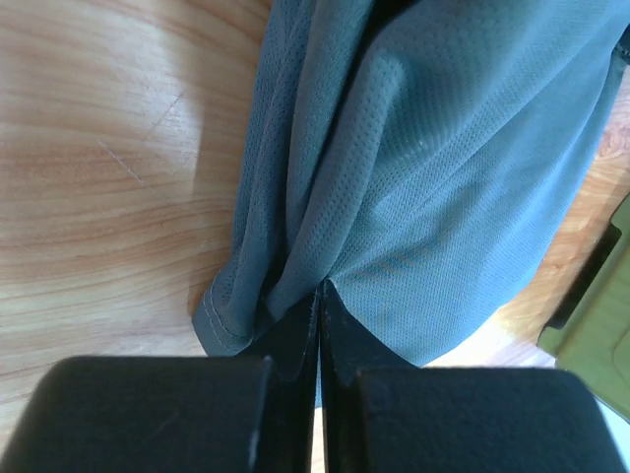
1. More than 0.2 metres between the camera and the spot at pixel (381,49)?
no
2. Camera-wise, the grey t-shirt located at (443,177) or the spot at pixel (0,133), which is closer? Reply in plain English.
The spot at pixel (0,133) sits closer.
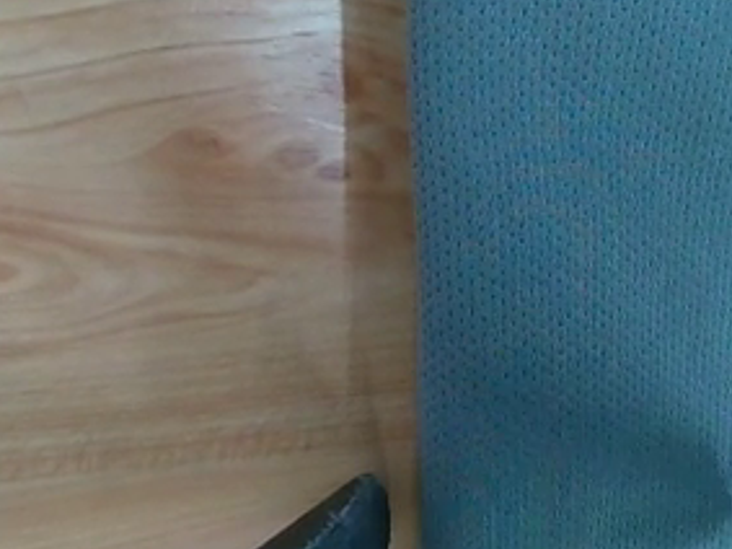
3. More than 0.3 metres between the camera and the spot at pixel (422,488)?
no
